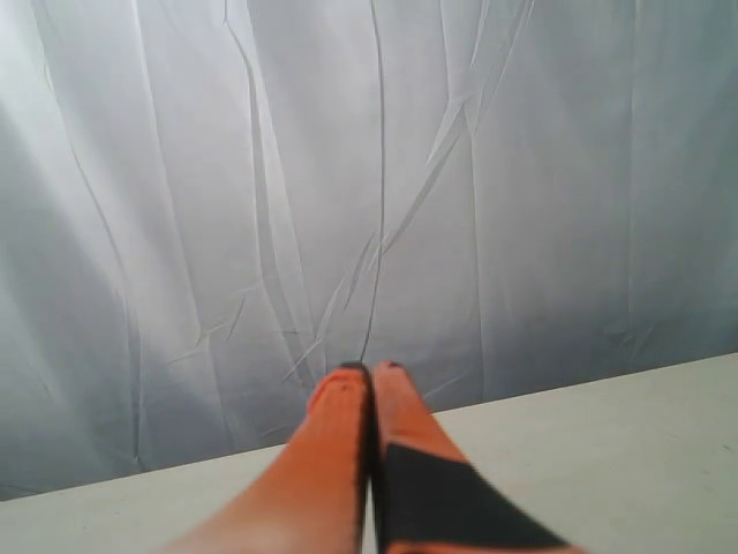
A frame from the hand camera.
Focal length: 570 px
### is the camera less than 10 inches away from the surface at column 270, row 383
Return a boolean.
False

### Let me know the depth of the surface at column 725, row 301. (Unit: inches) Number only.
37.4

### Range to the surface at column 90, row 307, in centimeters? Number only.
73.8

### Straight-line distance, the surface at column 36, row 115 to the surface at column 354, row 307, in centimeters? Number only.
46.6

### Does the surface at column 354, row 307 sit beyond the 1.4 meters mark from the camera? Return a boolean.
False

